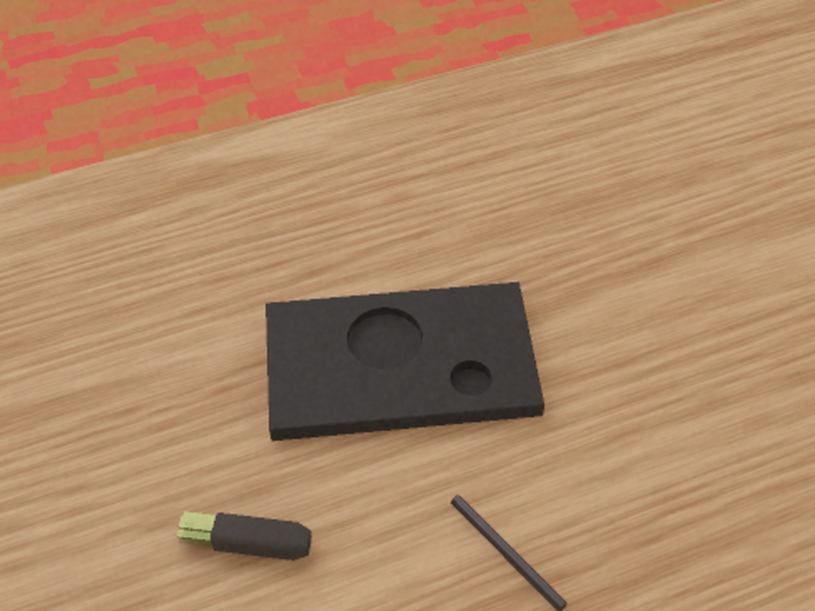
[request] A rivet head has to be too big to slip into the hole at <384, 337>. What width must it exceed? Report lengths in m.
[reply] 0.037 m
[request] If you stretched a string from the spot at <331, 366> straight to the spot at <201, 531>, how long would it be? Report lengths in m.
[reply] 0.099 m
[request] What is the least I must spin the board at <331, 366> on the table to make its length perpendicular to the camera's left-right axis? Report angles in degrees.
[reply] 85 deg
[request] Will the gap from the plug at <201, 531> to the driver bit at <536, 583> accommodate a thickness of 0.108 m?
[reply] no
